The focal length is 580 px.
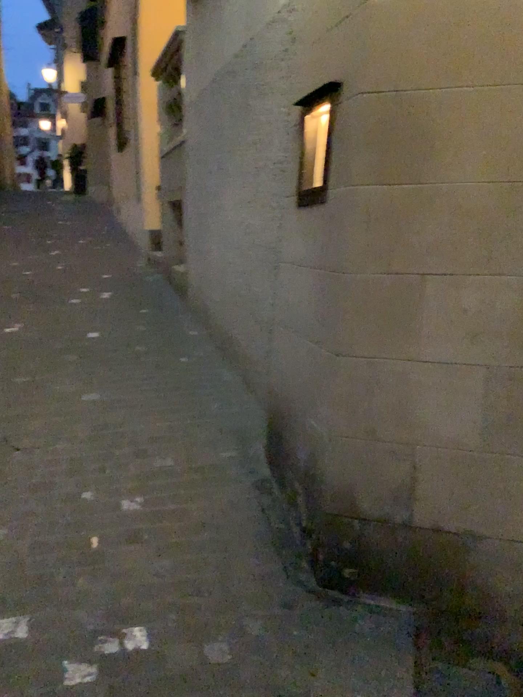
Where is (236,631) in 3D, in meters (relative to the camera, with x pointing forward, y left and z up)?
(1.94, 0.08, -0.97)

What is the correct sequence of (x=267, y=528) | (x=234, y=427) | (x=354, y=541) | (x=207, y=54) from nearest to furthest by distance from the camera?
(x=354, y=541) → (x=267, y=528) → (x=234, y=427) → (x=207, y=54)

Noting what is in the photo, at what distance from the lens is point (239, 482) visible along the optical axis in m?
2.81

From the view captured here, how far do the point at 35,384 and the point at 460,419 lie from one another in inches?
111

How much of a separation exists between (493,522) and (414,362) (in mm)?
612

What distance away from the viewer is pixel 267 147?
312 centimetres

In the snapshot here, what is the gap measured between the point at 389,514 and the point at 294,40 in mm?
2175

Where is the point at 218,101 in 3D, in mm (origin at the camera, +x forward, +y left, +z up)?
(3982, 291, 1648)

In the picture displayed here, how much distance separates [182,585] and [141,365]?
225cm

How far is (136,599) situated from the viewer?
6.70 ft

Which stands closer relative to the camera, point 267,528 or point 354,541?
point 354,541

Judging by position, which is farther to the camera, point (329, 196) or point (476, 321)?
point (329, 196)

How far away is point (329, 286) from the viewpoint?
6.95 ft

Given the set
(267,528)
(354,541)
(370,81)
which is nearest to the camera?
(370,81)

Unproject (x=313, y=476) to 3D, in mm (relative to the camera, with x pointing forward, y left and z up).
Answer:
(2389, -218, -558)

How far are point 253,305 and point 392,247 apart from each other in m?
1.53

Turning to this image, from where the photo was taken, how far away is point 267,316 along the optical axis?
10.4 feet

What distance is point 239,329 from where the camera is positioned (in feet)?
12.6

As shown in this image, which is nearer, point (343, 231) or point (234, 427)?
point (343, 231)

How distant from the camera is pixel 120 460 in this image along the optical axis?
293cm

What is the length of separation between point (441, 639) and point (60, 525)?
155 cm

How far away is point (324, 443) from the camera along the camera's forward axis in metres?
2.20

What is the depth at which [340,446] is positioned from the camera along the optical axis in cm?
214
